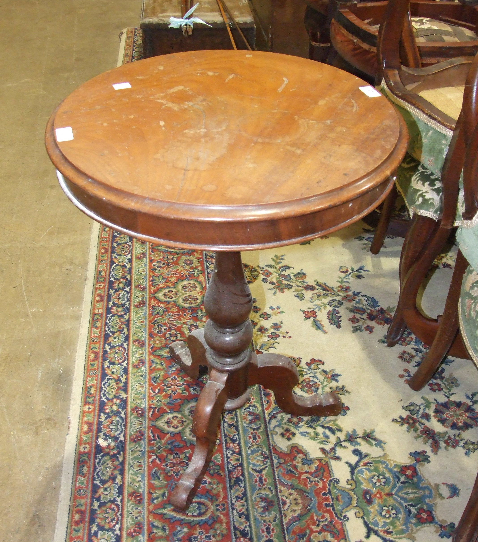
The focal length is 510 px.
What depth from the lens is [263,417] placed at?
56.6 inches

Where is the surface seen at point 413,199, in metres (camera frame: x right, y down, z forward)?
(0.48, -0.20, 1.43)

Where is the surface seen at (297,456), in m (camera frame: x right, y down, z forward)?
(0.15, 0.48, 1.34)

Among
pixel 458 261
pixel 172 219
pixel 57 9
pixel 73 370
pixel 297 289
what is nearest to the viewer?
pixel 172 219

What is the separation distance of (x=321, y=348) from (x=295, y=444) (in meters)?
0.35

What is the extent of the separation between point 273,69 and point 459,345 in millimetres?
944

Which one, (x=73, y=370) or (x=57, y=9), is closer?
(x=73, y=370)

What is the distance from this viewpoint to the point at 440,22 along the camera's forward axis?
1.82 metres

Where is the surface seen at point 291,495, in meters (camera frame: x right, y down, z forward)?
(0.13, 0.55, 1.26)

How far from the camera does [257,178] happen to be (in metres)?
0.81

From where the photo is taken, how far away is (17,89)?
310 cm

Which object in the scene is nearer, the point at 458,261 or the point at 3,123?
the point at 458,261

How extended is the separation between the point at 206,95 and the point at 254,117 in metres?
0.14

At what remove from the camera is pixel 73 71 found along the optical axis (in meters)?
3.30

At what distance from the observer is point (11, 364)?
1574 mm

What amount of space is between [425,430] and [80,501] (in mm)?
915

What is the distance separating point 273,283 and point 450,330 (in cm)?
68

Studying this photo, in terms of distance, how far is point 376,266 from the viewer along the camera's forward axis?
6.37 ft

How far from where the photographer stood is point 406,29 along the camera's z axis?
1.48 meters

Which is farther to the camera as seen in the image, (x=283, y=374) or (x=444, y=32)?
(x=444, y=32)

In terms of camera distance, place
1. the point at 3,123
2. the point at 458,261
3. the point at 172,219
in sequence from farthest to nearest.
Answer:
the point at 3,123 > the point at 458,261 > the point at 172,219

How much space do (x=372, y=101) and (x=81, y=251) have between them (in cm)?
134

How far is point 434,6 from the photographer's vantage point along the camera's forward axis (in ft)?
6.31
